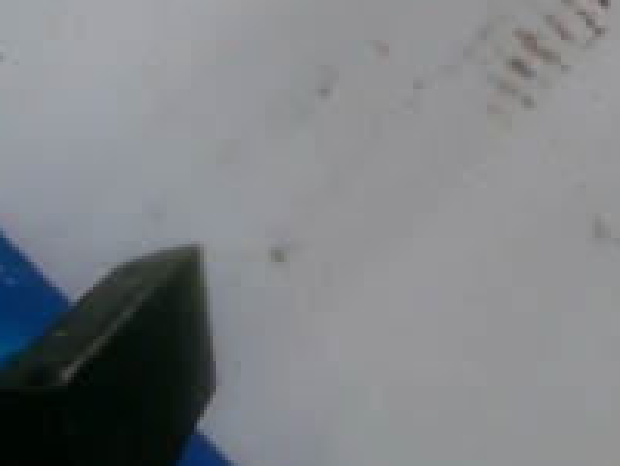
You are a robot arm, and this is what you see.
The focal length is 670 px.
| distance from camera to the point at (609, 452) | 11.4 in |
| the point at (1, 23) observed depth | 12.7 in |
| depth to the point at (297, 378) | 12.2 in |
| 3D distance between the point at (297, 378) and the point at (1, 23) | 8.1 in |
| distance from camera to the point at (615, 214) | 11.2 in |
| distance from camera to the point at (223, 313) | 12.4 in |
